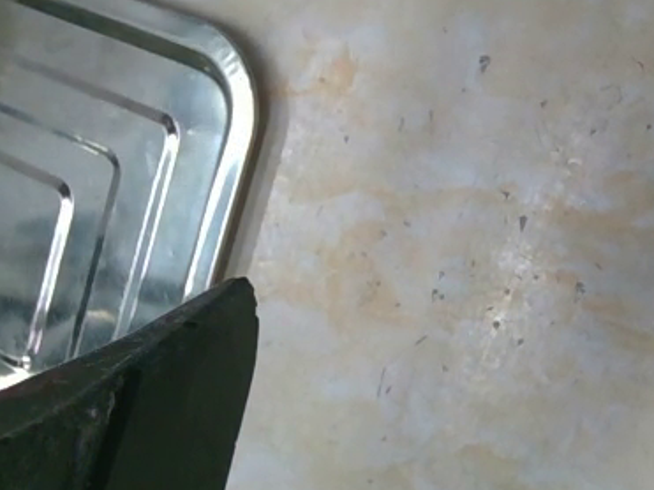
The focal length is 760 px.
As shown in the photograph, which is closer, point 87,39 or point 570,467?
point 570,467

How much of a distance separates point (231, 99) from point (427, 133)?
8.1 cm

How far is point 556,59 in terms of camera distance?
244mm

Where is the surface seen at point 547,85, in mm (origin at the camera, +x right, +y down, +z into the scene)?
(74, -54, 247)

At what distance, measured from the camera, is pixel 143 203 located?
334 millimetres

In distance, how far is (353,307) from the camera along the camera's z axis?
29.1cm

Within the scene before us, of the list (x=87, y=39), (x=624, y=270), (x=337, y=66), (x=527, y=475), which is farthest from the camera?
(x=87, y=39)

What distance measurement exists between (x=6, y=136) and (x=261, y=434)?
17.7 cm

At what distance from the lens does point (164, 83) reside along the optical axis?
12.65 inches

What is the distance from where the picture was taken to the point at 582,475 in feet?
0.831

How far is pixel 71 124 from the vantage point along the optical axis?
0.349 metres

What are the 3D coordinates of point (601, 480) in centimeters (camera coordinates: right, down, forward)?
(9.2, 8.0, 25.0)

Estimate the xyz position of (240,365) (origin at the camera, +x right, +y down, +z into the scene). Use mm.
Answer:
(-15, 22, 145)

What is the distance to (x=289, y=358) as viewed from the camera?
12.10 inches

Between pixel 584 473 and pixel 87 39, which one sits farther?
pixel 87 39

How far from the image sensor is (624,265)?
0.239 metres

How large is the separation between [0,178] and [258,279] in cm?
14.0

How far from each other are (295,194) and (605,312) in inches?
4.92

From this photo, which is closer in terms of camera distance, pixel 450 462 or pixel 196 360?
pixel 196 360

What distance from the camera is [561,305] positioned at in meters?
0.251

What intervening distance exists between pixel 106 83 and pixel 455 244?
166 mm

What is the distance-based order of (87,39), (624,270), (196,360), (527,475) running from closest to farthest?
(196,360) < (624,270) < (527,475) < (87,39)

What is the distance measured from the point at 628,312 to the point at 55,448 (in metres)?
0.200
